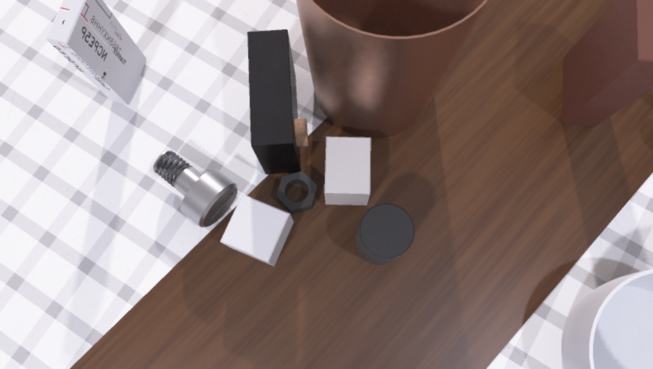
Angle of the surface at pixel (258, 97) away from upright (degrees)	90
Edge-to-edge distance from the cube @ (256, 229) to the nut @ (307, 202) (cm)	0.5
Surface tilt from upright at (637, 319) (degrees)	90
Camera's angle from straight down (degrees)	14
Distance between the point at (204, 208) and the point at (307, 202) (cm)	7.0
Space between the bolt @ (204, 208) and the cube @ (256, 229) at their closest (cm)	1.0
